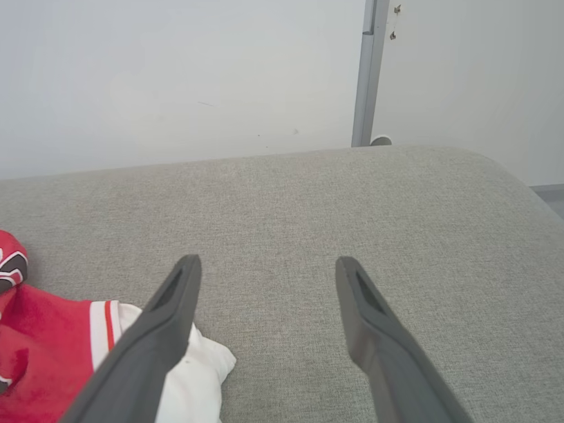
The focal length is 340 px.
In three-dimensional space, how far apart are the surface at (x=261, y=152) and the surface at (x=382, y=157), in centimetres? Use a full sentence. In the real scene, the surface at (x=261, y=152) and the surface at (x=382, y=157) are separated by 23.9 cm, point to point.
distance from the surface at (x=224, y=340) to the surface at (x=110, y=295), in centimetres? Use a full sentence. distance from the surface at (x=224, y=340) to the surface at (x=110, y=295) is roughly 10.0 cm
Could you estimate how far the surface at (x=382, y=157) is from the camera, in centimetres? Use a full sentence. The surface at (x=382, y=157) is at a depth of 42.9 cm.
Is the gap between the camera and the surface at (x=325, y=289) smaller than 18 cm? no
